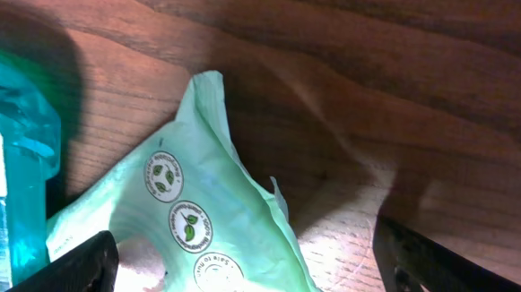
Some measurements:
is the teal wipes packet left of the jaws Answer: Yes.
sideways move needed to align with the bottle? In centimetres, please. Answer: left by 7
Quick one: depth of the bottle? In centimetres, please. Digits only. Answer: 9
